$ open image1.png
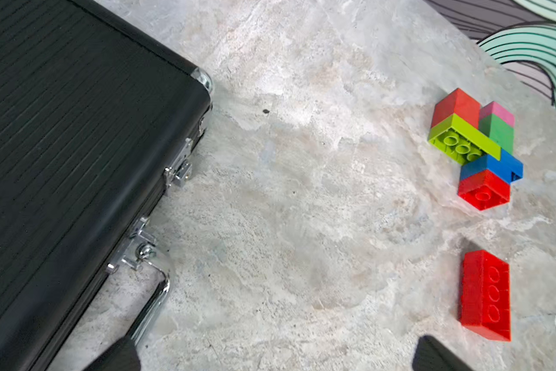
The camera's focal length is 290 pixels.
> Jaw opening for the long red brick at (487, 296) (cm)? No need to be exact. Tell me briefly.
Maybe 4 cm.
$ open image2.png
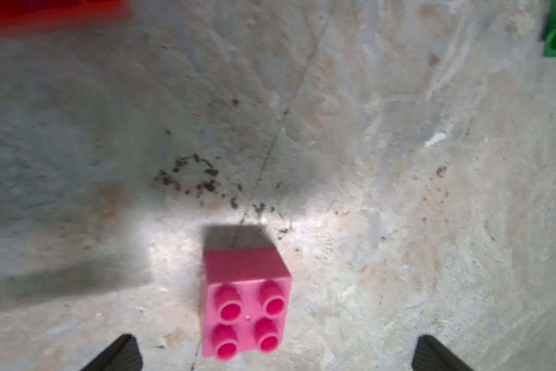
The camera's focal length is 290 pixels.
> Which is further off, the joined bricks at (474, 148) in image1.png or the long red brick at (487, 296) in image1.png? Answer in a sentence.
The more distant is the joined bricks.
